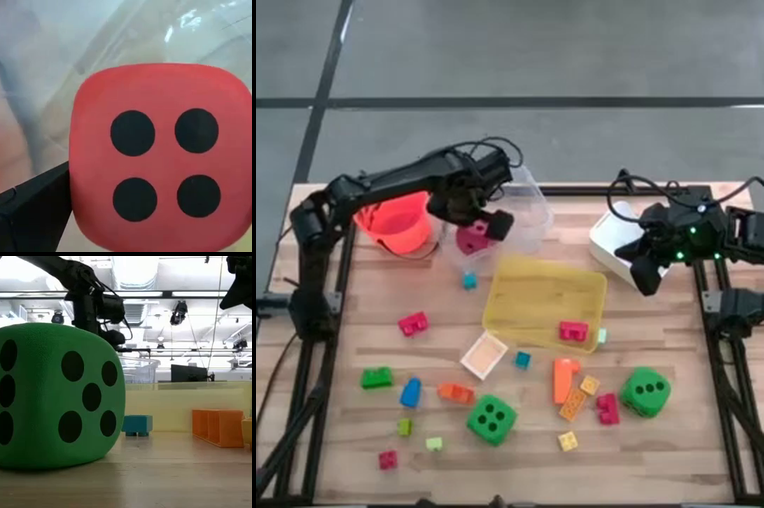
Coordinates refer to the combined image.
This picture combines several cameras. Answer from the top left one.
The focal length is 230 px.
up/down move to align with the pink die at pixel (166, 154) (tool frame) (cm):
2.0 up
